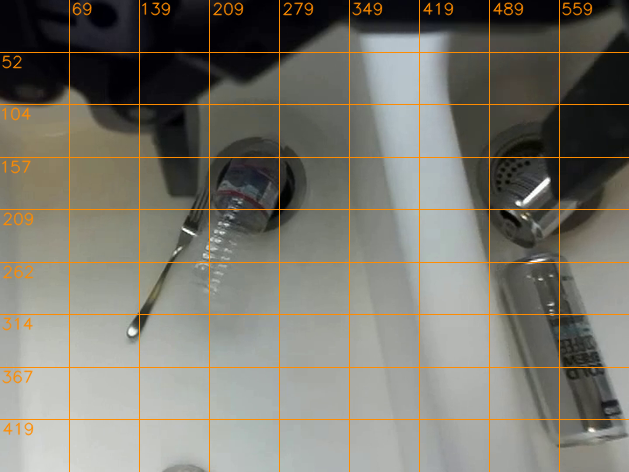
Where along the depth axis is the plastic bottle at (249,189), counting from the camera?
~35.3 centimeters

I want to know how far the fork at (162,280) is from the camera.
~36.0 centimeters

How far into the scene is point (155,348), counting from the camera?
~35.4 centimeters

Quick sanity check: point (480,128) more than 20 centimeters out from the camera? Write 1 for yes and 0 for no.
1

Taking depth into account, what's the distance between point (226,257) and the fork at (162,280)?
~3.9 centimeters

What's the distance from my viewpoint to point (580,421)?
~31.0 centimeters

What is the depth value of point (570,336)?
~32.1 centimeters

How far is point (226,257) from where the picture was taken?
~36.3 centimeters

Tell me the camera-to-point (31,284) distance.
~36.6 centimeters

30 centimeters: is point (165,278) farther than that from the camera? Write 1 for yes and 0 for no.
1

